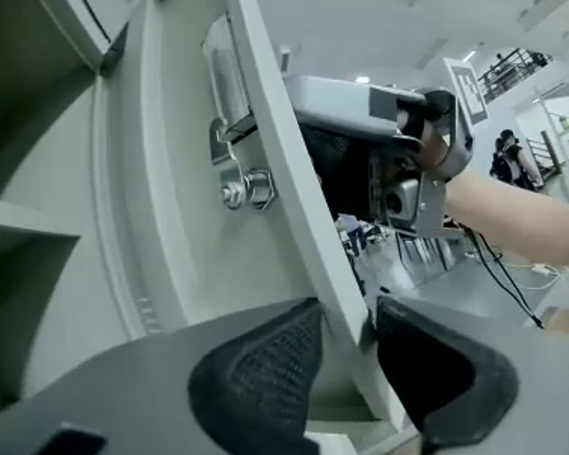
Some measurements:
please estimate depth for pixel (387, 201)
6.0 in.
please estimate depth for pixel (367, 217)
6.9 in.
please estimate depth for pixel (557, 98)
37.1 in.
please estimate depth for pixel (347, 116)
4.4 in.
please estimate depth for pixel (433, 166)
5.1 in.
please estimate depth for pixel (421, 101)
4.7 in.
